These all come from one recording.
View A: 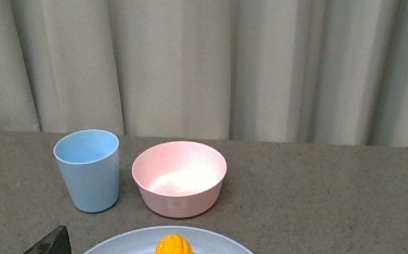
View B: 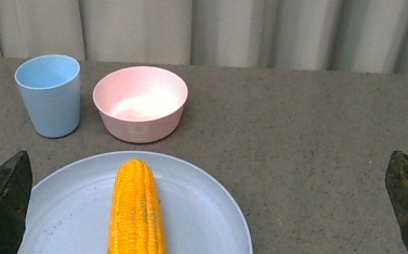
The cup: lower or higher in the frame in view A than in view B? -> lower
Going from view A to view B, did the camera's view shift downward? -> yes
